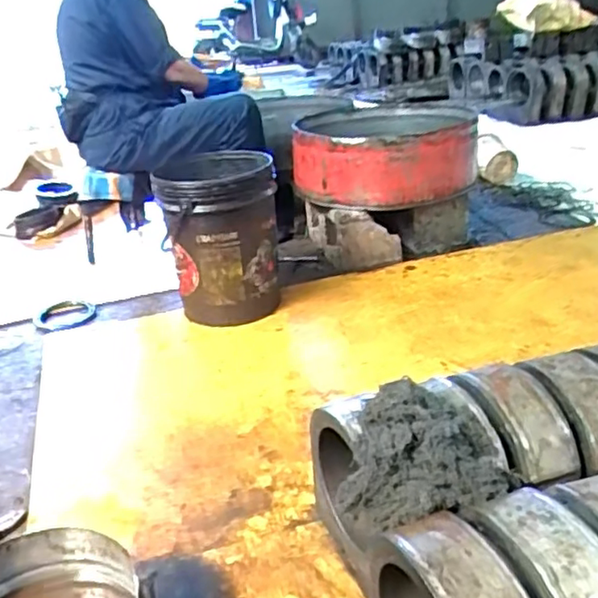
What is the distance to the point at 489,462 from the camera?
74.1 cm

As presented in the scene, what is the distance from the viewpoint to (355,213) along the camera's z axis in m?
1.816

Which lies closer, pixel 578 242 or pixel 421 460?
pixel 421 460

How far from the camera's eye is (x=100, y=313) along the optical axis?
1.782 m

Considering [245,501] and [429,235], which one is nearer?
[245,501]

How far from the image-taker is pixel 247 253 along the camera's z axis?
1545mm

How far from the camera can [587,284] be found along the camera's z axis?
1.711 metres

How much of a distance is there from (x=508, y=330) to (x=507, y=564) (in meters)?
0.979

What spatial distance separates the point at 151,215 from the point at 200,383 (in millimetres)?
1312

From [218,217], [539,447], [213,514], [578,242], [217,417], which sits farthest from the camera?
[578,242]

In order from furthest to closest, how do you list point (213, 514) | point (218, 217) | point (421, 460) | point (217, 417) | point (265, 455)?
point (218, 217) → point (217, 417) → point (265, 455) → point (213, 514) → point (421, 460)

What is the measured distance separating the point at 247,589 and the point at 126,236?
2.006m

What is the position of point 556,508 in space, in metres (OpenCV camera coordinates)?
(0.265, 0.216, 0.653)

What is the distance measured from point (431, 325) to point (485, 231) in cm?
71.9

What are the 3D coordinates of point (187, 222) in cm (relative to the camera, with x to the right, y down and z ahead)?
(-26.4, -18.2, 150.0)

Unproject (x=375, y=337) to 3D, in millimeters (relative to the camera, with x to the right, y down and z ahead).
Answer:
(184, 92, 1527)

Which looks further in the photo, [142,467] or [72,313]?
[72,313]

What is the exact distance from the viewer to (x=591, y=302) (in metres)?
1.621

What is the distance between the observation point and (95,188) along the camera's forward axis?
206.9 centimetres

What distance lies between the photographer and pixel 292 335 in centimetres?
154.3

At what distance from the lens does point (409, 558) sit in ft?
2.008

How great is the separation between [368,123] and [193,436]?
1444 mm

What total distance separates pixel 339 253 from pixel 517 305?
1.770ft
